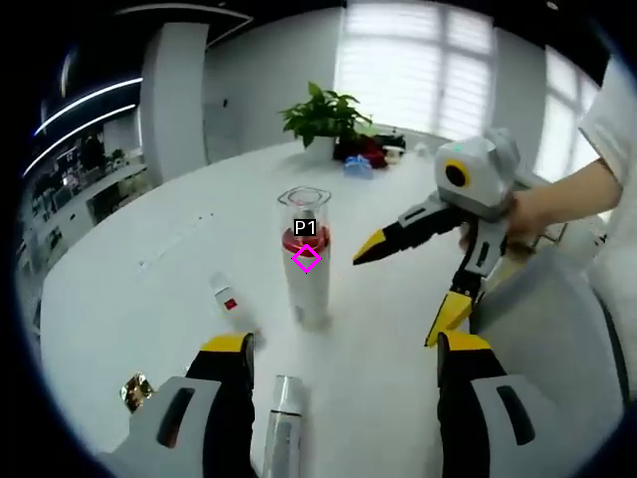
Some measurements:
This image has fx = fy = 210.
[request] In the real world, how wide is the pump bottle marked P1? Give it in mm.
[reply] About 43 mm across.
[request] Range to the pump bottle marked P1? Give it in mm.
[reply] Roughly 180 mm.
